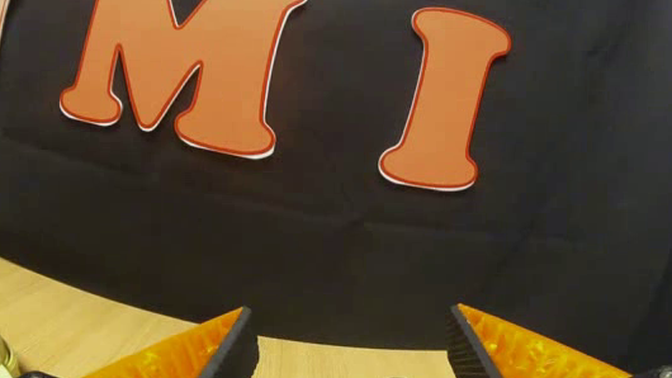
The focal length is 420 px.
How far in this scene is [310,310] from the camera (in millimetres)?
626

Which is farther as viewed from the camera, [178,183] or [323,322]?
[323,322]

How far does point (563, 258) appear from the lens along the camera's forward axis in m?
0.612

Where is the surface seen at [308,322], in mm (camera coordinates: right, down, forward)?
(-43, 241, 635)

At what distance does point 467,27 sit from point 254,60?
290mm

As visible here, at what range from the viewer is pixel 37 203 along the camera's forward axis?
552 millimetres

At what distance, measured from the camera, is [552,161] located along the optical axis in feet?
1.868

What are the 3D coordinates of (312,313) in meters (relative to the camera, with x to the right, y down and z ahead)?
(-0.036, 0.222, 0.629)

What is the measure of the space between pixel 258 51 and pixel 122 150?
0.806 ft

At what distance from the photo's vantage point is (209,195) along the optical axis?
555 millimetres

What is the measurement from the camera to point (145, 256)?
58.6 centimetres

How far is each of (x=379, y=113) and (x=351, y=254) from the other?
22.8 cm

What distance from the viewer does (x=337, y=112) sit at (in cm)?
53.1

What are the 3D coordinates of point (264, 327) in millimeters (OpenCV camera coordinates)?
(-115, 255, 638)

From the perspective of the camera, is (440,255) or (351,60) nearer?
(351,60)

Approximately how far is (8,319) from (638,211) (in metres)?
1.070

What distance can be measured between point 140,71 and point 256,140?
195mm

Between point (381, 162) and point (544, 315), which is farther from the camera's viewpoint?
point (544, 315)

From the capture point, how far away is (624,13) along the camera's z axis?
20.26 inches

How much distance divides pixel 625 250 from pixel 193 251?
72.7 cm

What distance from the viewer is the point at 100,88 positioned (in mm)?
502
